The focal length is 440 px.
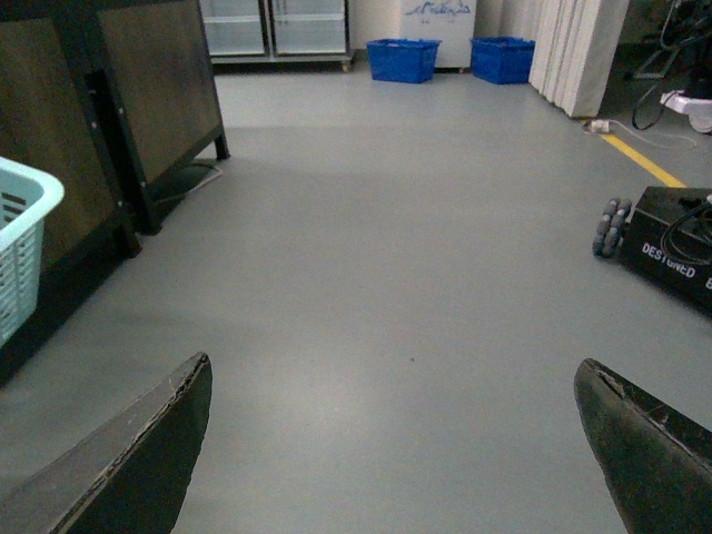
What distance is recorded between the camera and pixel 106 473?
64mm

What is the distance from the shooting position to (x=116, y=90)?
115.7 centimetres

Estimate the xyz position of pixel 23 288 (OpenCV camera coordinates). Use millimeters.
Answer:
(-508, 25, 670)

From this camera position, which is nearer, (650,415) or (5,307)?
(650,415)

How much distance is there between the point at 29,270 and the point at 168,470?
719 millimetres

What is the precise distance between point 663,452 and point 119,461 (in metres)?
0.09

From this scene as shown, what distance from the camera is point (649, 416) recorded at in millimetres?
77

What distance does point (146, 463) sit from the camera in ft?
0.24

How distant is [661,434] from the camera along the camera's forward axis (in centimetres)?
7.3

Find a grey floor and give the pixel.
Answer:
[388, 245]

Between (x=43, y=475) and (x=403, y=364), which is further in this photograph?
(x=403, y=364)

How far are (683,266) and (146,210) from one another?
54.49 inches

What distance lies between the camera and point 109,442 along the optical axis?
0.229 ft

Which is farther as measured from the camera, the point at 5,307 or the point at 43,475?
the point at 5,307

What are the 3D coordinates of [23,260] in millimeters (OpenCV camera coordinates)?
(-450, -16, 594)

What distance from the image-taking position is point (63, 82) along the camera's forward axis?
3.172 ft

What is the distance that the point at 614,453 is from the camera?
8.5 cm
